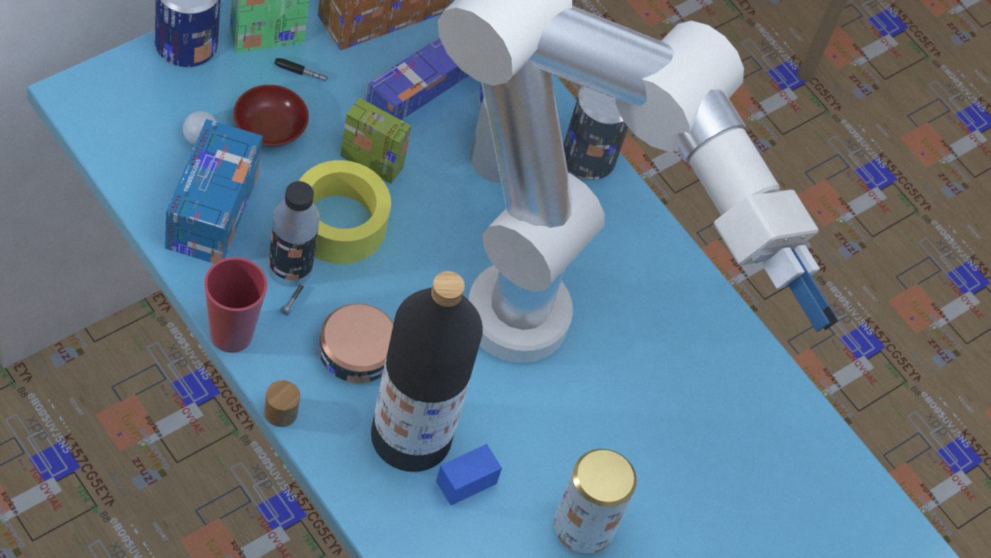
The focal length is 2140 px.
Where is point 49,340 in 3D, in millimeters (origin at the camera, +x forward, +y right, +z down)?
(3210, -671, 92)

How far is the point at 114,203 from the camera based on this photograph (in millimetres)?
2391

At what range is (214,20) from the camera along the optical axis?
96.61 inches

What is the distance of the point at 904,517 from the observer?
2.330 meters

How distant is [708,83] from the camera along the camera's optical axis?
2.071 metres

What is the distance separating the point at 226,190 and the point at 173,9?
0.233 metres

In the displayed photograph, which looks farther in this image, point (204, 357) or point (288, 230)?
point (204, 357)

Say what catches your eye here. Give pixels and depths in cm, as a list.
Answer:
- can (594, 500): 214.9 cm
- box (213, 192): 232.7 cm

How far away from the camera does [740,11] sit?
3773 mm

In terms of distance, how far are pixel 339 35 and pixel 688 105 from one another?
24.33 inches

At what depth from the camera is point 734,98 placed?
3.669 meters

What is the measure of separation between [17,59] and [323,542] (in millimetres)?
896

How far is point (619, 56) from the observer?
2044 millimetres

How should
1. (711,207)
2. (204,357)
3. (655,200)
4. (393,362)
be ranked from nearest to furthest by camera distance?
(393,362)
(655,200)
(204,357)
(711,207)

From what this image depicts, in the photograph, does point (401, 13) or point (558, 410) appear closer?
point (558, 410)

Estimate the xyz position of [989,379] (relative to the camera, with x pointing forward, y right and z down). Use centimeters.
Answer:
(344.3, 79.7, 16.3)

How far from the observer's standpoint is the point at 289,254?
7.582ft

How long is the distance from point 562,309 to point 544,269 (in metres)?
0.180
